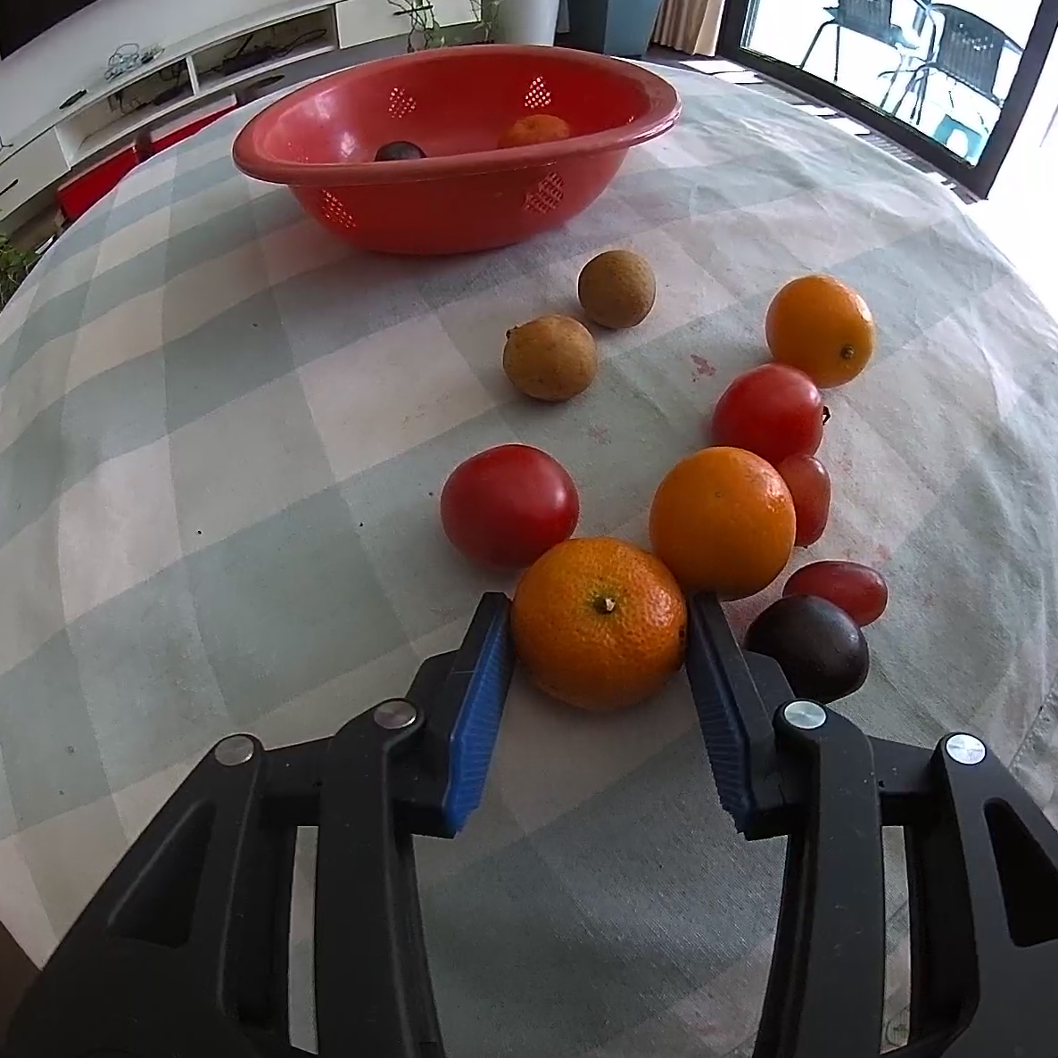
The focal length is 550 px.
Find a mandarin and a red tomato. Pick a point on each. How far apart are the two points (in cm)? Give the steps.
Mandarin: pixel (599, 624), depth ≈ 10.4 cm
Red tomato: pixel (510, 506), depth ≈ 12.0 cm
Gap in the image plane ≈ 2.9 cm
Depth gap = 12.0 - 10.4 = 1.6 cm
Distance = sqrt(gap in the image plane^2 + depth gap^2) = sqrt(2.9^2 + 1.6^2) = 3.3 cm
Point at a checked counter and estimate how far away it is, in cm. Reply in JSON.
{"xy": [168, 397], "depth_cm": 15.7}
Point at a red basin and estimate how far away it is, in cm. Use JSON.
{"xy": [455, 194], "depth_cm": 16.2}
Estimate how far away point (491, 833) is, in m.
0.10
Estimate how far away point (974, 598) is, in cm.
14.0
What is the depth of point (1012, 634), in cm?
13.1
